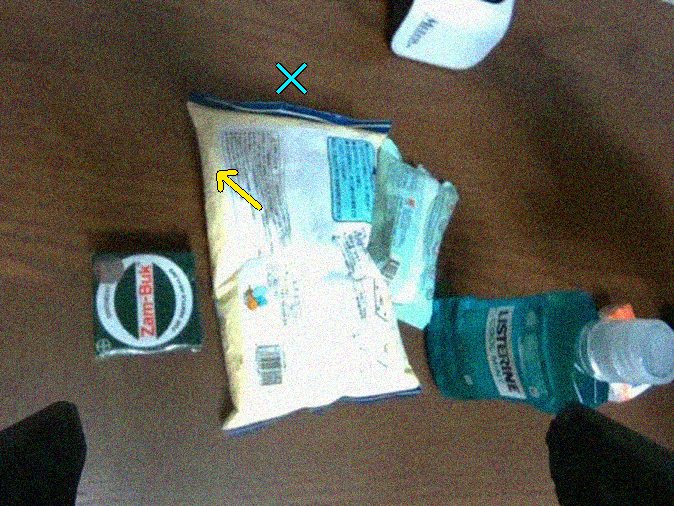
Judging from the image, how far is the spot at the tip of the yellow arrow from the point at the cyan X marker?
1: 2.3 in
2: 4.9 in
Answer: 2
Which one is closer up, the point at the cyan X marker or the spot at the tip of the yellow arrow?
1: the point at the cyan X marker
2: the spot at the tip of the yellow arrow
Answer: 2
